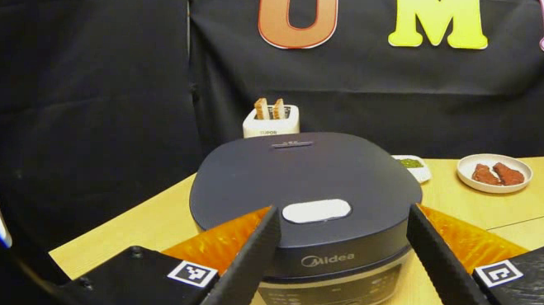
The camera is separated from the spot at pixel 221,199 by 19 centimeters.
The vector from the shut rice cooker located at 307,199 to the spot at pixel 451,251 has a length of 11 centimeters.
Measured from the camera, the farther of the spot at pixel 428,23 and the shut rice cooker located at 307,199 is the spot at pixel 428,23.
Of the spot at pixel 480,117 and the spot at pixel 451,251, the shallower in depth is the spot at pixel 451,251.
